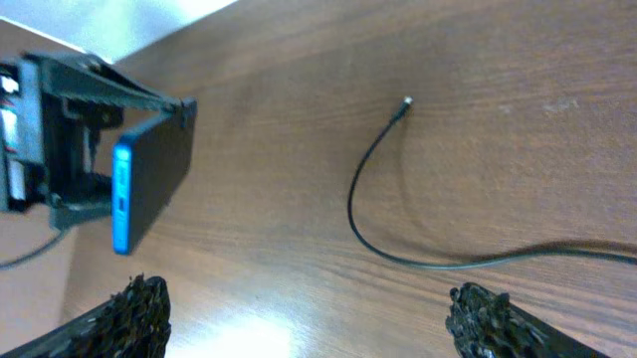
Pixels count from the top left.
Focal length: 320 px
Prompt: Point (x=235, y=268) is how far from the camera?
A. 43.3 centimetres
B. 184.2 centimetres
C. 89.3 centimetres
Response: A

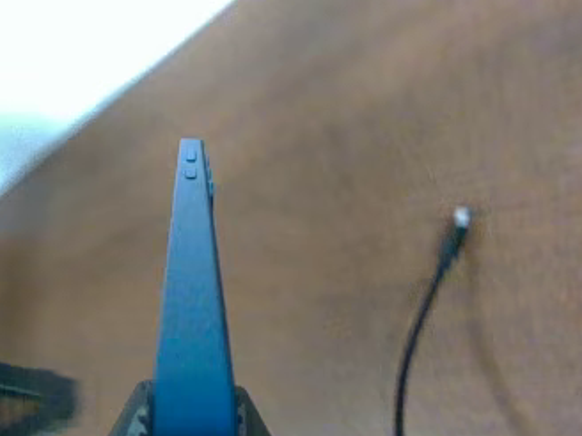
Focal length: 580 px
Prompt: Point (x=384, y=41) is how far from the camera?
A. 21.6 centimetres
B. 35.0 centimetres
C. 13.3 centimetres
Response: B

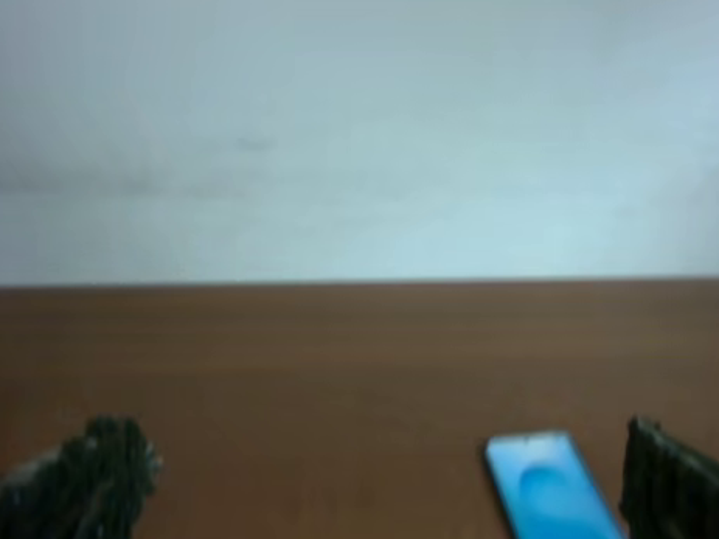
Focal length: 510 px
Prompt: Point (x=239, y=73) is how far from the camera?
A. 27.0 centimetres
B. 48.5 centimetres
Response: B

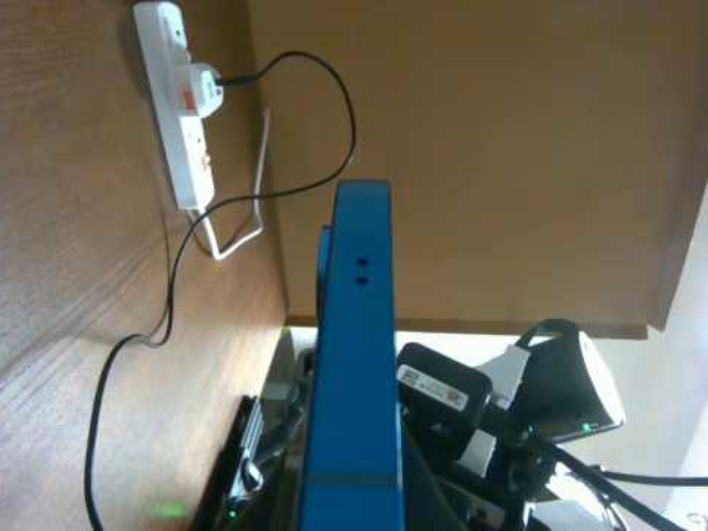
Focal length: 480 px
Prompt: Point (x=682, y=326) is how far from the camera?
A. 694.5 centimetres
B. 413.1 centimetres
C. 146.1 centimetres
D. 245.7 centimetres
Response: D

